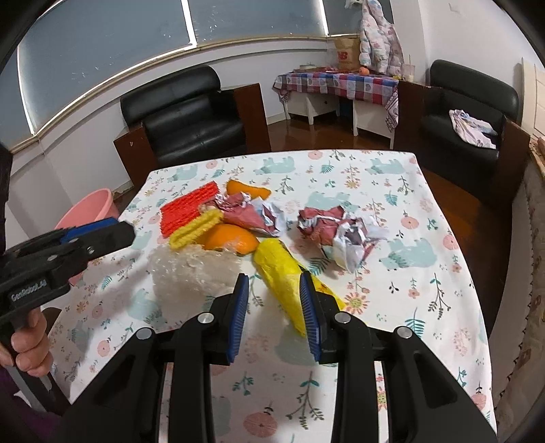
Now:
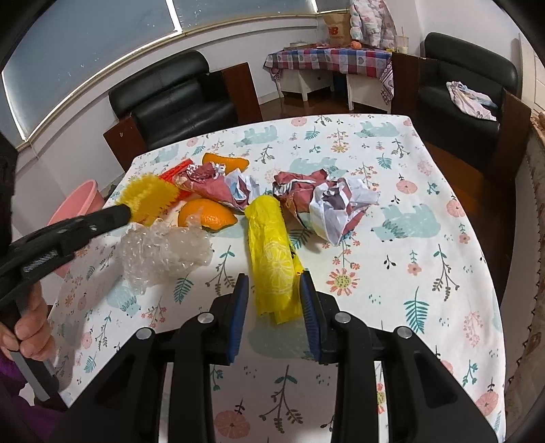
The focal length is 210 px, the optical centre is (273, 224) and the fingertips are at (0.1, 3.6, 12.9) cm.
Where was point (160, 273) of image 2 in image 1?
[193, 291]
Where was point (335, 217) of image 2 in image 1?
[354, 251]
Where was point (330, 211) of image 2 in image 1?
[350, 245]
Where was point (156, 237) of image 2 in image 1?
[192, 259]
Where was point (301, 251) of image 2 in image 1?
[321, 277]
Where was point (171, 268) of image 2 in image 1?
[205, 288]
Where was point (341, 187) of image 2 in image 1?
[359, 226]
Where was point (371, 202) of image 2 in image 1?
[380, 237]
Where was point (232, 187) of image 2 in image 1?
[260, 216]
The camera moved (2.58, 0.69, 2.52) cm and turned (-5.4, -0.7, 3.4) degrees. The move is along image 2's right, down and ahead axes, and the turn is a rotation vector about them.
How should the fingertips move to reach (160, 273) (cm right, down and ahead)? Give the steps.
In image 1: (193, 291)
Lens distortion: too large to triangulate
Estimated depth ≈ 14.3 cm
Right of the camera ≈ -8.8 cm
Down from the camera ≈ 3.8 cm
Offset = (right, down, depth) − fingertips = (-8.8, 3.8, 14.3) − (0.1, 3.6, 12.9) = (-8.9, 0.2, 1.4) cm
Would closing now pinch that exact spot? no
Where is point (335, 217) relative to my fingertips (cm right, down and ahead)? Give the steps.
In image 1: (354, 251)
Lens distortion: too large to triangulate
Estimated depth ≈ 12.6 cm
Right of the camera = (x − centre x) × depth ÷ focal length = (335 − 273) × 12.6 ÷ 210 = 3.7 cm
Down from the camera = (y − centre y) × depth ÷ focal length = (217 − 224) × 12.6 ÷ 210 = -0.4 cm
Offset = (right, down, depth) − fingertips = (3.7, -0.4, 12.6) − (0.1, 3.6, 12.9) = (3.6, -4.0, -0.3) cm
Would closing now pinch that exact spot? no
